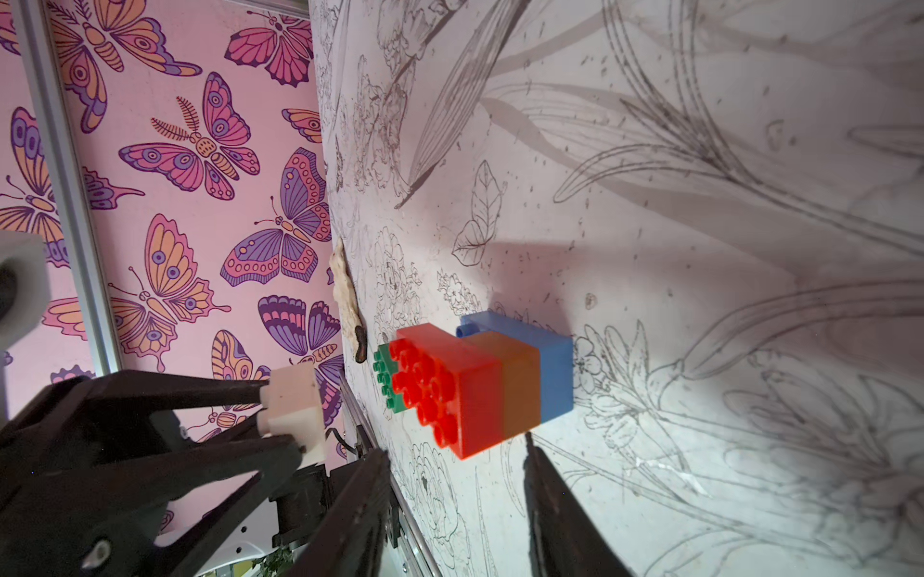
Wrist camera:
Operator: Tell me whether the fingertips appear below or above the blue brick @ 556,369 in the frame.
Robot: below
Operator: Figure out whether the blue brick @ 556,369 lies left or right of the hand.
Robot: right
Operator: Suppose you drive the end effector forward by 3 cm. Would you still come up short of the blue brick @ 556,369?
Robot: yes
